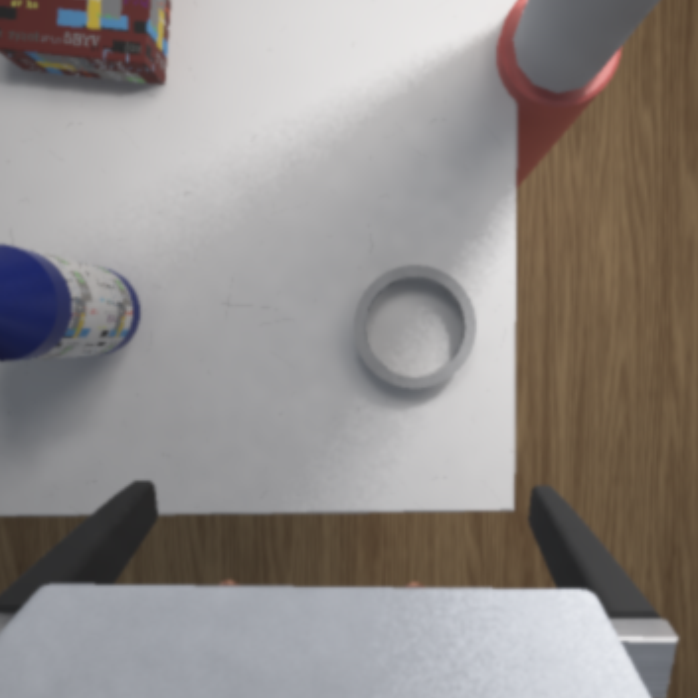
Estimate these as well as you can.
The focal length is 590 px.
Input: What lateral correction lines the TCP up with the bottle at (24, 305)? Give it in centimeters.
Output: About 19.3 cm to the left.
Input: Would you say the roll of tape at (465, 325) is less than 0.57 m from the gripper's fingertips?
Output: yes
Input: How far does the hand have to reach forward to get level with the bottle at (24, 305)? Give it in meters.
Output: 0.180 m from the fingertips.
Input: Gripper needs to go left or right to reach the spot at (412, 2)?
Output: My answer: right.
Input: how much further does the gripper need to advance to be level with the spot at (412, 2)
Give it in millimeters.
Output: Looks like 357 mm.
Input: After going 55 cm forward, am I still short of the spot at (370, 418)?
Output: no
